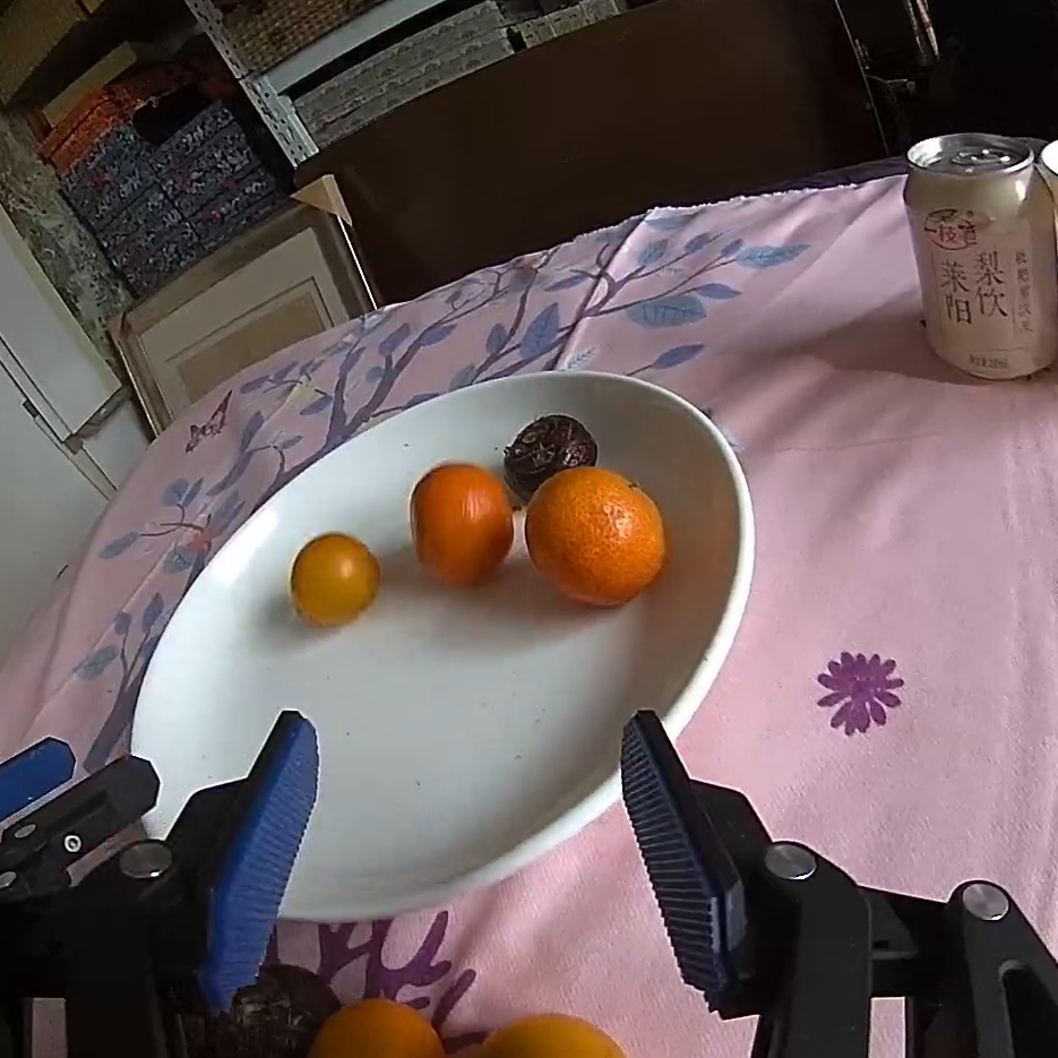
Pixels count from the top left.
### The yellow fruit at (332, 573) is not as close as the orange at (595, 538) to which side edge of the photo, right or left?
right

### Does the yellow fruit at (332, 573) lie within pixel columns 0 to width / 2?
yes

